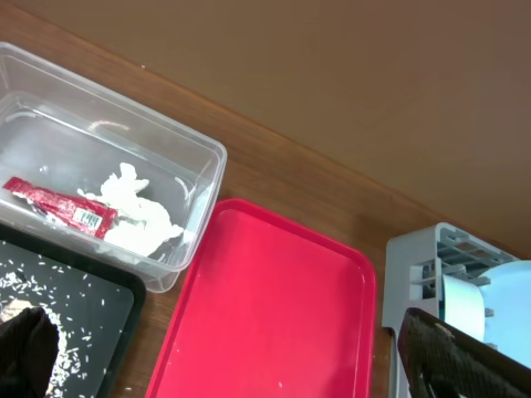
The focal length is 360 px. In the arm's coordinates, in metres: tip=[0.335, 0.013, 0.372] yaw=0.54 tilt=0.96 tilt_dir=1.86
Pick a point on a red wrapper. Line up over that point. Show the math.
Red wrapper: pixel (84, 213)
Going straight down, the gripper lands at: (117, 363)
Gap right in the image ≈ -0.065 m
Gap up in the image ≈ 0.167 m
Image right, in the arm's axes = (cos(yaw), sin(yaw)) = (cos(0.54), sin(0.54)) = (0.858, 0.514)
Image up, in the arm's axes = (-sin(yaw), cos(yaw)) = (-0.514, 0.858)
Move = gap right × image right + gap up × image up = -0.065 × (0.858, 0.514) + 0.167 × (-0.514, 0.858) = (-0.142, 0.110) m
Target = tip + move = (0.335, 0.013) + (-0.142, 0.110) = (0.193, 0.123) m
Distance to move = √((-0.142)² + 0.110²) = 0.180 m
Lined up to begin with (within 0.02 m)? 0.180 ≥ 0.02, so no
